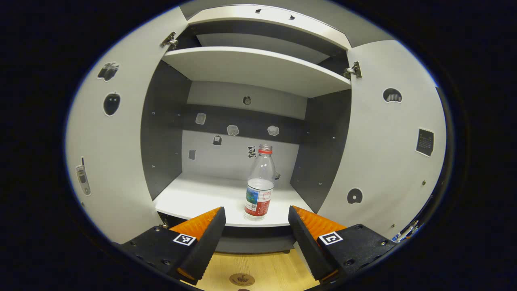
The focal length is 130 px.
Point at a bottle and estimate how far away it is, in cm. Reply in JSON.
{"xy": [261, 179], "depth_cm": 26.0}
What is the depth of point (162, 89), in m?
0.23
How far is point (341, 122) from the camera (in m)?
0.29
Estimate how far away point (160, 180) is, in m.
0.30
